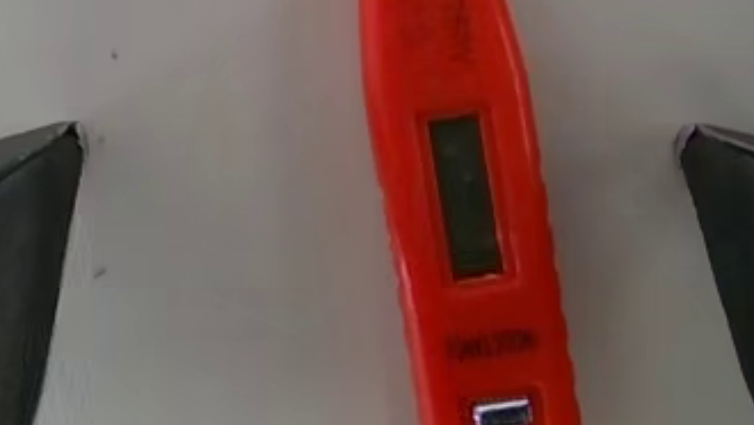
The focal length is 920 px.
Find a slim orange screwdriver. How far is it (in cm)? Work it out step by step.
Location: (453, 129)
Edge pixels: (367, 90), (523, 63)
Span in pixels = sqrt((523 - 367)^2 + (90 - 63)^2) = 158 px
Real span ≈ 1.6 cm
Distance = focal length * real span / span in pixels = 920 * 1.6 / 158 = 9.3 cm
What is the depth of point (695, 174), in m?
0.10
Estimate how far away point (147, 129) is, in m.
0.10
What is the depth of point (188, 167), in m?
0.10
